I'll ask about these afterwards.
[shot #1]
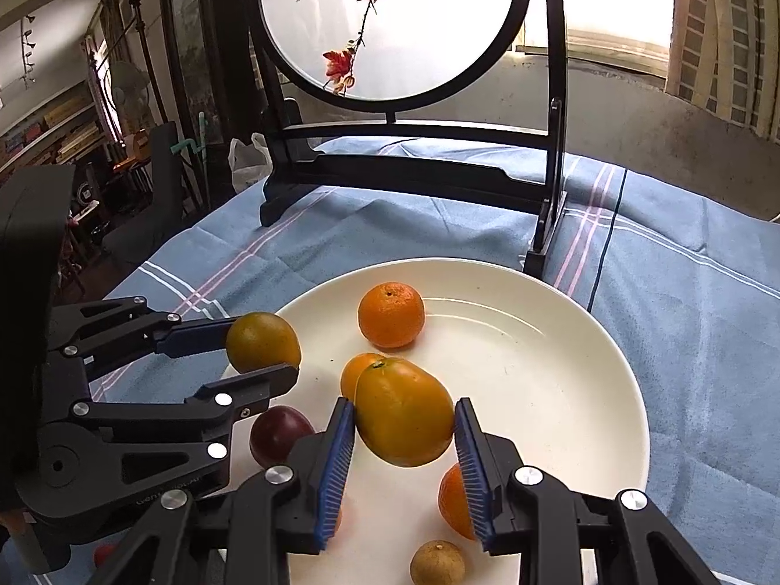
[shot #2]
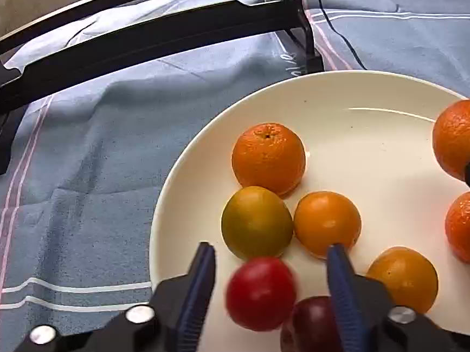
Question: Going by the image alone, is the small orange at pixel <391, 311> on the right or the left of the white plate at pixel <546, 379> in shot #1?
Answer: left

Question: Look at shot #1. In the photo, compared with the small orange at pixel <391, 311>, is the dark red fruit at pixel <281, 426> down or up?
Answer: down

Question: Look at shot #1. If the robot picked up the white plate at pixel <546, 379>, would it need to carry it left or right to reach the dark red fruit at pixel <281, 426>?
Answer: left

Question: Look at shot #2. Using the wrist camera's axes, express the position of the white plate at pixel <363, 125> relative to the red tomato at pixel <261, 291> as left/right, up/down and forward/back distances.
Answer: right by 0.074 m, then up by 0.084 m, then forward by 0.111 m

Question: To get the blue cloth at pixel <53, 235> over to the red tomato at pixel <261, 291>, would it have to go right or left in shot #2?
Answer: right

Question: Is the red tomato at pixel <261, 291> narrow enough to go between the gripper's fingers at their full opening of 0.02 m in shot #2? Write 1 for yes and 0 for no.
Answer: 0

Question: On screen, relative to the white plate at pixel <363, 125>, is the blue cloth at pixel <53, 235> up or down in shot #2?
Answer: down

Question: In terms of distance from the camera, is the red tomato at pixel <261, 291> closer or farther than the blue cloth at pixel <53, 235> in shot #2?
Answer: closer

